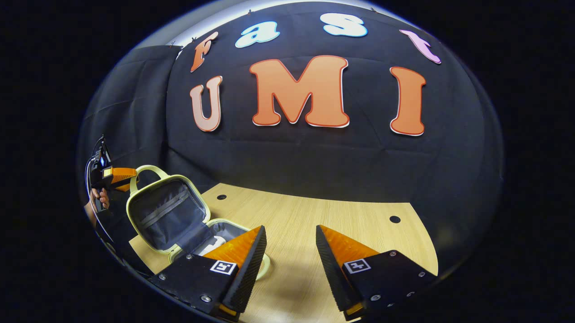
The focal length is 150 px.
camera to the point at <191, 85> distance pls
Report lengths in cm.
61.7 cm
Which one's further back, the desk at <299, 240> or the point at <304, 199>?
the point at <304, 199>
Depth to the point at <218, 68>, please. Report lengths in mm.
518 mm
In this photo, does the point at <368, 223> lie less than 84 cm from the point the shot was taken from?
yes
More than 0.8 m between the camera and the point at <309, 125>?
no
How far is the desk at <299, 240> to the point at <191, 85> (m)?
1.066 m
